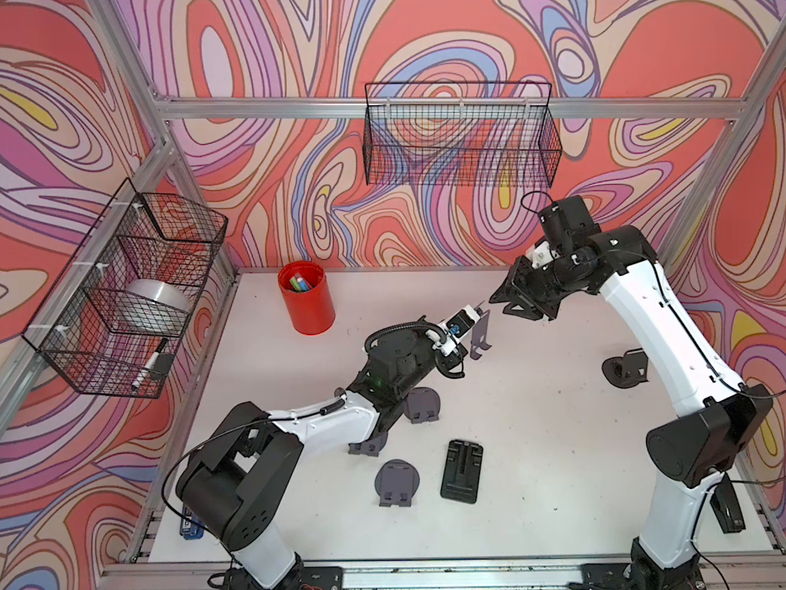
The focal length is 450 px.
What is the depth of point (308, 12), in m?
0.81
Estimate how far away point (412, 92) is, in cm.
92.1
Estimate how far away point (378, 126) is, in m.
0.97
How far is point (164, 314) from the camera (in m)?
0.73
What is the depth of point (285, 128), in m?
0.96
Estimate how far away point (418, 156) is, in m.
1.03
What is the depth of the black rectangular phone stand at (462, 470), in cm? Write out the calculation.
True span ≈ 11.3 cm
Endpoints: (456, 501), (468, 440)
Span in the image = √((468 - 456)² + (501 - 440)²) = 62 px
Distance = focal length × true span / span in the image = 450 × 11.3 / 62 = 82.0 cm
